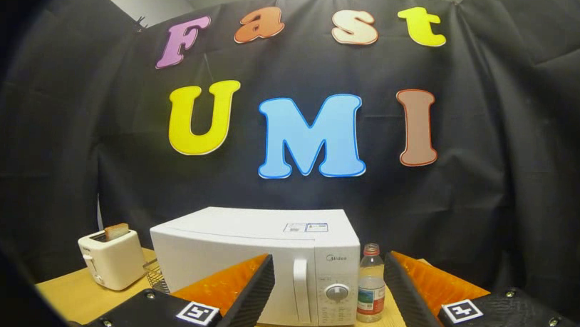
Guess how far point 350,209 is from the lens. Roughly is fine.
=> It's about 70 cm away.
Tell me the distance from the viewpoint to the small bottle at pixel 371,294. Roughly is fine.
=> 34 cm from the camera.
What is the distance between the camera and the vertical door handle at pixel 301,290? Roughly is fine.
=> It's roughly 32 cm from the lens.
What depth does the camera see point 466,26 at? Roughly is fine.
=> That's 60 cm.
Which is closer to the camera if you compare point 341,321 and point 198,143?
=> That would be point 341,321.
How far from the camera would you say point 226,175 is? Roughly is fine.
=> Looks like 78 cm.
the depth at point 289,26? Roughly is fine.
=> Depth: 79 cm.
Need depth of point 211,43 from the camera. Roughly is fine.
=> I'd say 86 cm.
